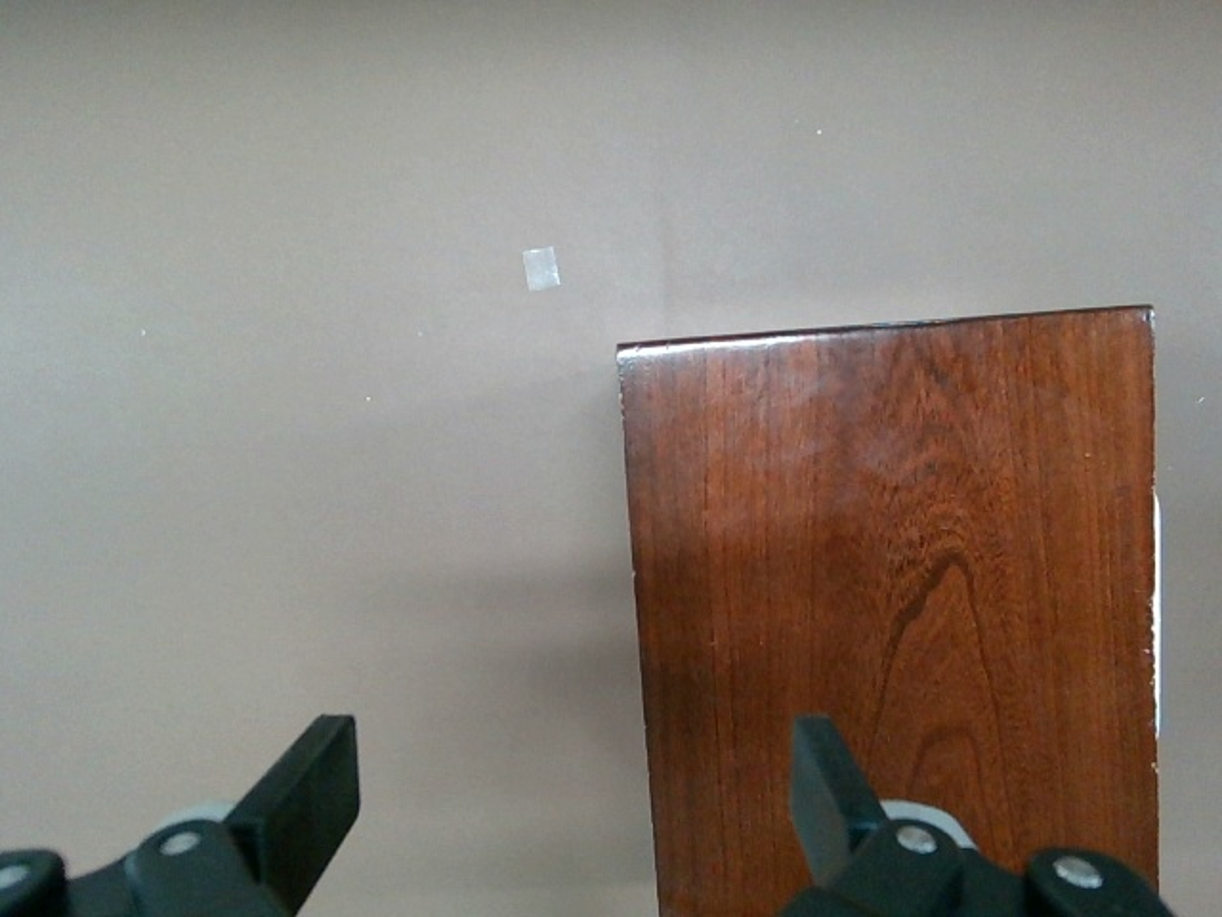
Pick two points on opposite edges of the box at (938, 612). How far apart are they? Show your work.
Real size ~ 25.4 cm
Endpoints: (637, 634), (1152, 597)
Size in the image = sqrt((1152 - 637)**2 + (634 - 597)**2) = 516 px
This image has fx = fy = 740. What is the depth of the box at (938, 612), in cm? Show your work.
Distance from the camera = focal length * real size / size in the image = 740 * 25.4 / 516 = 36.4 cm
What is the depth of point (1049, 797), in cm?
37.1
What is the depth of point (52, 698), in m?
0.603
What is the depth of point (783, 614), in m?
0.366
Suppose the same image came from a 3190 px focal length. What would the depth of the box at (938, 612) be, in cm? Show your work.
Distance from the camera = focal length * real size / size in the image = 3190 * 25.4 / 516 = 157.0 cm
